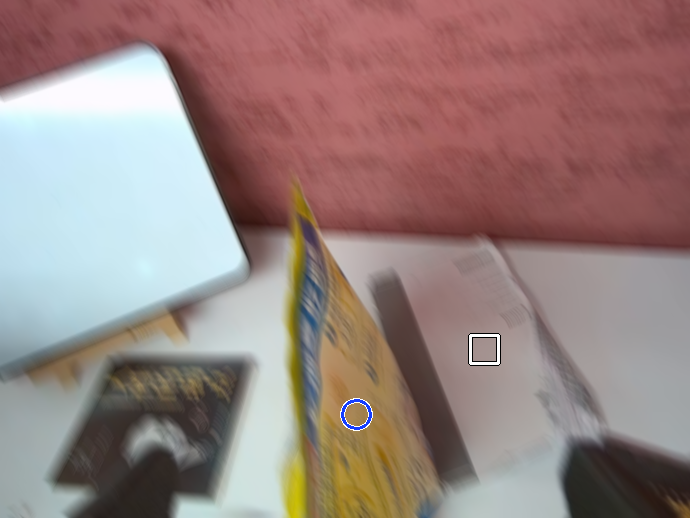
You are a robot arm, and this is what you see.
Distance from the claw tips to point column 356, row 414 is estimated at 21.4 centimeters.
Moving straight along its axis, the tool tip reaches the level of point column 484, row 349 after 31.7 centimeters.
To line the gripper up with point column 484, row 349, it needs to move 13.7 centimeters to the right.
